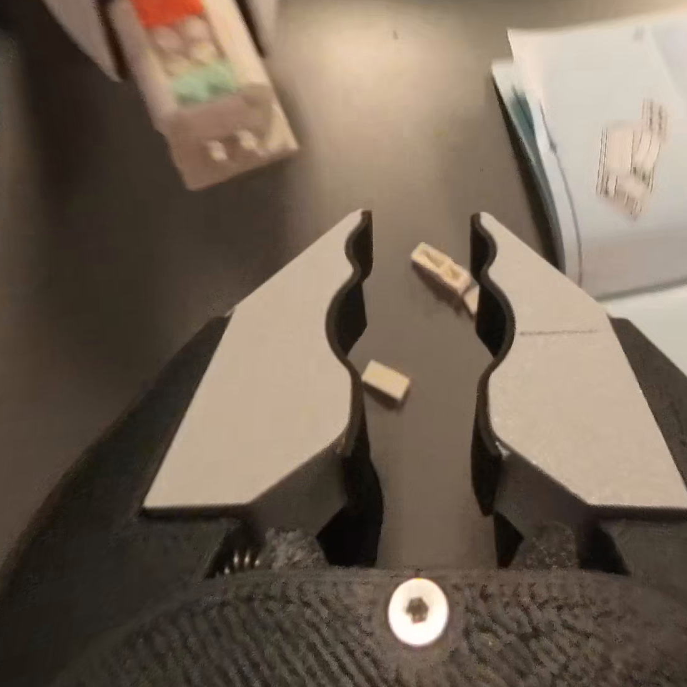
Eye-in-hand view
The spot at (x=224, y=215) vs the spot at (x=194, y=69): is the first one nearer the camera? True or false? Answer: False.
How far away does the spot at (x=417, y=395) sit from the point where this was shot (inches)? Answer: 7.7
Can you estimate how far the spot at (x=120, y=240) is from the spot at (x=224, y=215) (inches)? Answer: 1.6
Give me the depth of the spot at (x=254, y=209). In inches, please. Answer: 8.5
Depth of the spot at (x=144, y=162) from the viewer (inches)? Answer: 8.8
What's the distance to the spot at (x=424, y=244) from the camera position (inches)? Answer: 8.0
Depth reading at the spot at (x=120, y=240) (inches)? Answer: 8.6
